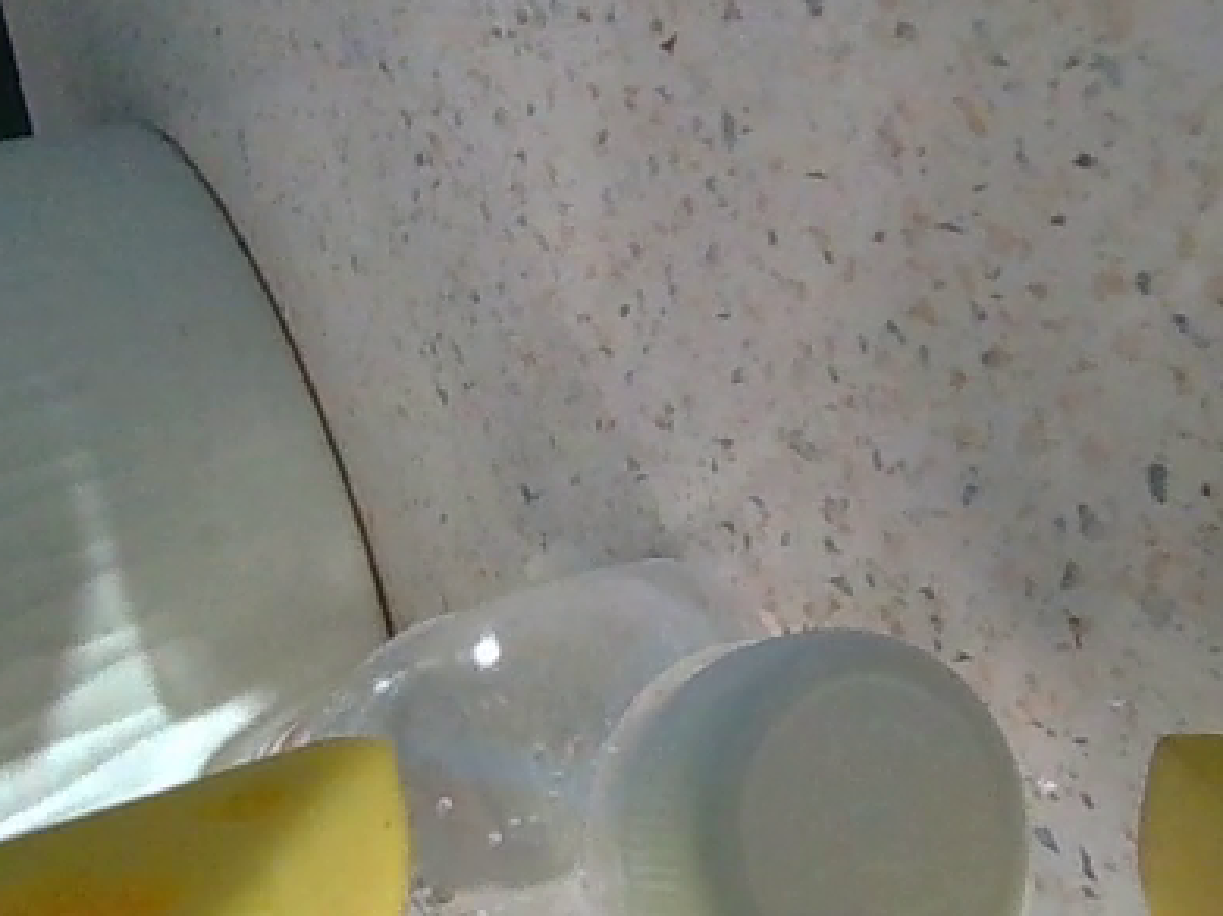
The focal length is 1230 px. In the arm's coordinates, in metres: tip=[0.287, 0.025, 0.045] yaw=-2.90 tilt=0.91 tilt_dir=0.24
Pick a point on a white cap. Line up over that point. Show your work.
White cap: pixel (820, 836)
Where the gripper would land: (772, 801)
Offset right in the picture ≈ 0.005 m
Offset up in the picture ≈ 0.000 m
Picture right, in the arm's axes = (cos(yaw), sin(yaw)) = (cos(-2.90), sin(-2.90)) = (-0.971, -0.239)
Picture up, in the arm's axes = (-sin(yaw), cos(yaw)) = (0.239, -0.971)
Move = offset right · picture right + offset up · picture up = 0.005 · (-0.971, -0.239) + 0.000 · (0.239, -0.971) = (-0.005, -0.001) m
New position = tip + move = (0.287, 0.025) + (-0.005, -0.001) = (0.282, 0.024) m
Length of the move = √((-0.005)² + (-0.001)²) = 0.005 m
Lined up before the move (within 0.02 m)? 0.005 < 0.02, so yes
